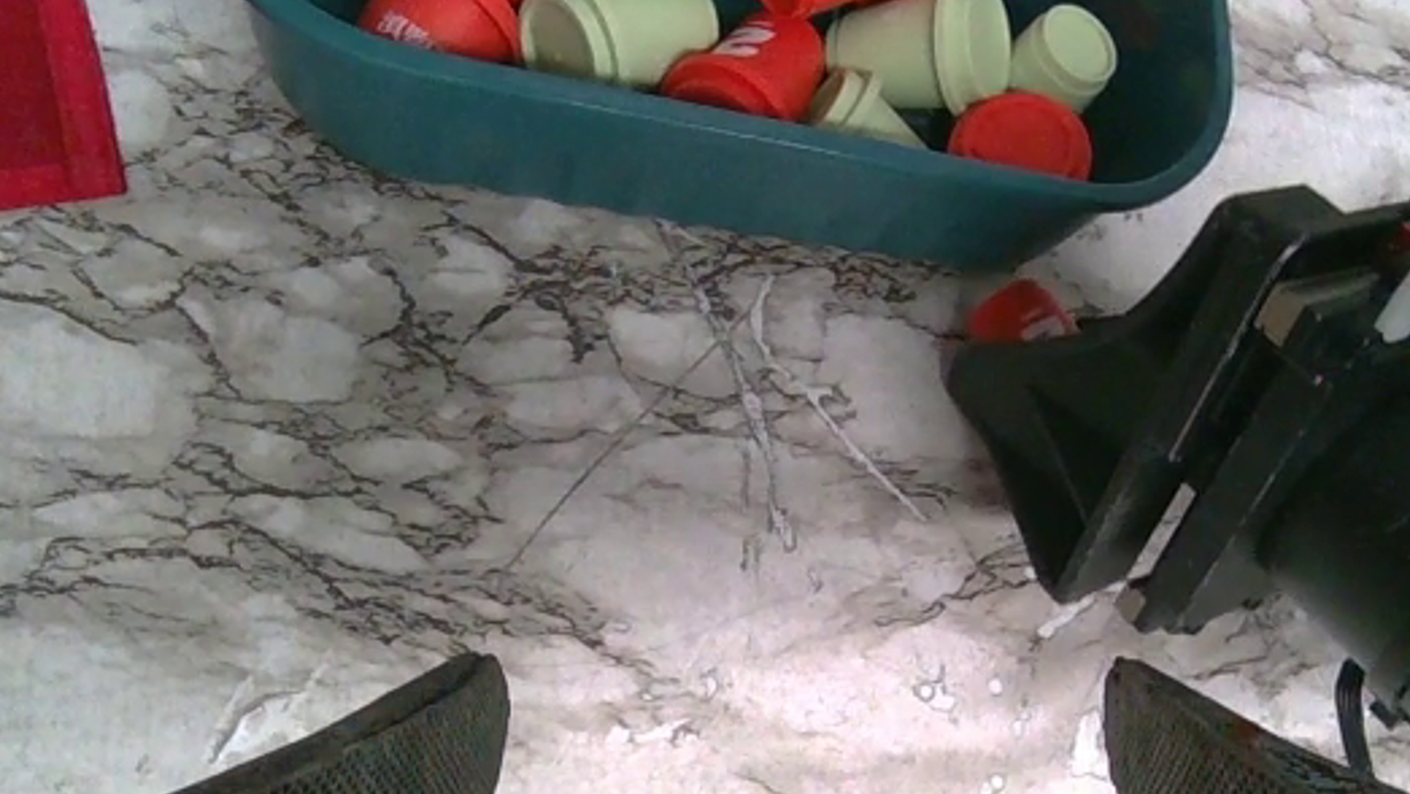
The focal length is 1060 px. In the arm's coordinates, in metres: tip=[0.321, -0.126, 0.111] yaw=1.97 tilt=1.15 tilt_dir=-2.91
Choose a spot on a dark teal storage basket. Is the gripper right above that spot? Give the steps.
Dark teal storage basket: pixel (430, 117)
Where the gripper would land: (627, 731)
Offset right in the image ≈ -0.054 m
Offset up in the image ≈ 0.122 m
Image right, in the arm's axes = (cos(yaw), sin(yaw)) = (cos(1.97), sin(1.97)) = (-0.389, 0.921)
Image up, in the arm's axes = (-sin(yaw), cos(yaw)) = (-0.921, -0.389)
Move = offset right × image right + offset up × image up = -0.054 × (-0.389, 0.921) + 0.122 × (-0.921, -0.389) = (-0.091, -0.097) m
Target = tip + move = (0.321, -0.126) + (-0.091, -0.097) = (0.230, -0.223) m
Distance to move = √((-0.091)² + (-0.097)²) = 0.133 m
Lined up (within 0.02 m)? 0.133 ≥ 0.02, so no
